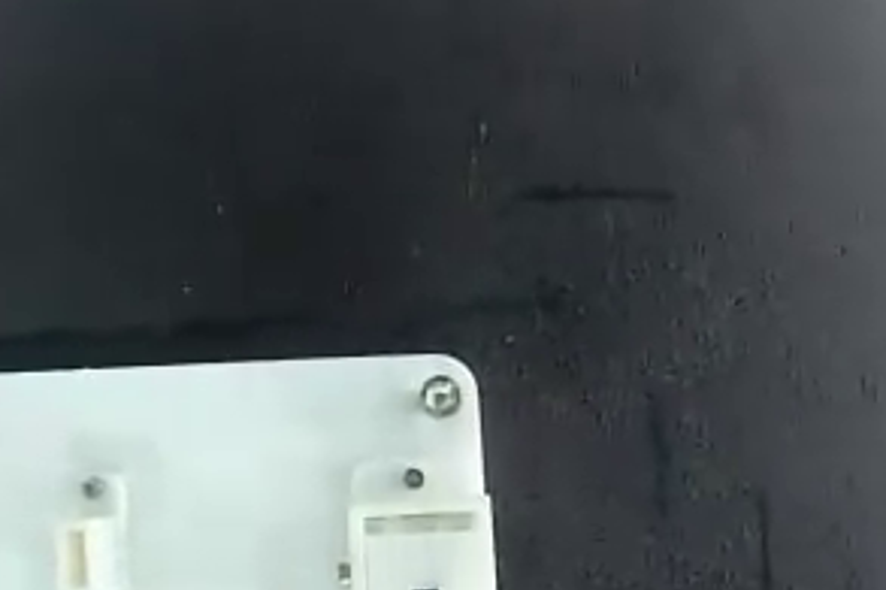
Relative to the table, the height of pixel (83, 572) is 0.9 inches.
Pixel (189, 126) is 0.0 inches above the table.
